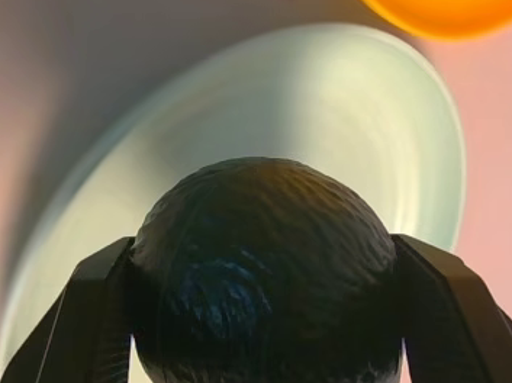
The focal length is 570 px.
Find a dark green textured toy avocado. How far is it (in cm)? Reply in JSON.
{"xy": [263, 298], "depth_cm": 9.5}
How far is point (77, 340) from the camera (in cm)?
8.9
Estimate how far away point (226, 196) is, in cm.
10.3
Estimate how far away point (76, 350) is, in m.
0.087
